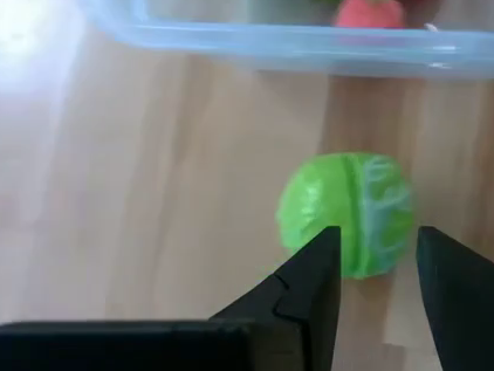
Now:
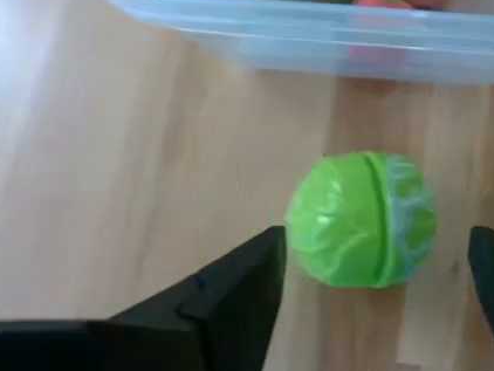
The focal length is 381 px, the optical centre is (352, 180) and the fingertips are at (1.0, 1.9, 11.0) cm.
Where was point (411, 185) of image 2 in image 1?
[387, 187]
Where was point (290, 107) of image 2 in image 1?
[288, 105]
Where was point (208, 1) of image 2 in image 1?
[202, 29]
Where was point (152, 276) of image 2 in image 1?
[170, 261]
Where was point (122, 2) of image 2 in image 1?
[121, 32]
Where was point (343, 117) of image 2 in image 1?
[338, 114]
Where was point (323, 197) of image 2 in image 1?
[305, 198]
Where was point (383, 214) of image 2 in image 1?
[357, 216]
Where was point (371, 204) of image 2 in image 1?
[346, 206]
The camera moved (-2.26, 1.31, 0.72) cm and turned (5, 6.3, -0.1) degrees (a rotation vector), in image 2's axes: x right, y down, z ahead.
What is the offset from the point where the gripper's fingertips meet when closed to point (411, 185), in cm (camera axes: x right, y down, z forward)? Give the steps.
In image 1: (387, 187)
Lens distortion: small
Corrected for the turn = (387, 187) rotated by (-5, -6.3, 0.1) degrees = (345, 220)
Disparity in x = 345 - 411 = -66 px
Pixels from centre = 345 - 352 = -7 px
Depth = (focal length * move right - pixels from centre * move ahead) / disparity = (381 * (-2.26) - (-7) * 0.72) / (-66) = (-861.06 - (-5.04)) / (-66) = -856.02 / (-66) = 13.0 cm
Right of the camera = (x - centre x) * depth / focal length = (411 - 352) * 13.0 / 381 = 2.0 cm
Down from the camera = (y - centre y) * depth / focal length = (185 - 180) * 13.0 / 381 = 0.2 cm
Offset = (right, down, depth) - fingertips = (2.0, 0.2, 13.0) - (1.0, 1.9, 11.0) = (1.0, -1.7, 2.0) cm
Between the fingers? no
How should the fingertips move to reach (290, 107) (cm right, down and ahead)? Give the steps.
In image 1: (288, 105)
Lens distortion: small
Corrected for the turn = (288, 105) rotated by (-5, -6.3, 0.1) degrees = (245, 137)
Disparity in x = 245 - 290 = -45 px
Pixels from centre = 245 - 352 = -107 px
Depth = (focal length * move right - pixels from centre * move ahead) / disparity = (381 * (-2.26) - (-107) * 0.72) / (-45) = (-861.06 - (-77.04)) / (-45) = -784.02 / (-45) = 17.4 cm
Right of the camera = (x - centre x) * depth / focal length = (290 - 352) * 17.4 / 381 = -2.8 cm
Down from the camera = (y - centre y) * depth / focal length = (107 - 180) * 17.4 / 381 = -3.3 cm
Offset = (right, down, depth) - fingertips = (-2.8, -3.3, 17.4) - (1.0, 1.9, 11.0) = (-3.8, -5.2, 6.4) cm
Between the fingers? no
